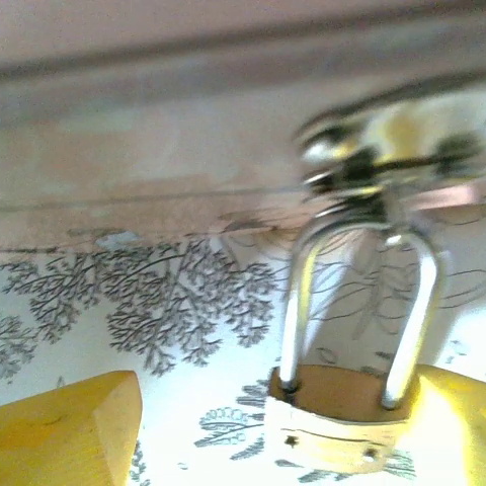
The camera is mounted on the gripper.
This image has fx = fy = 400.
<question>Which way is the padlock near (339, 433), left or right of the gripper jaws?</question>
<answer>right</answer>
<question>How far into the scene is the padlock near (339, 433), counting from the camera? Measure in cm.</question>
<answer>~9.2cm</answer>
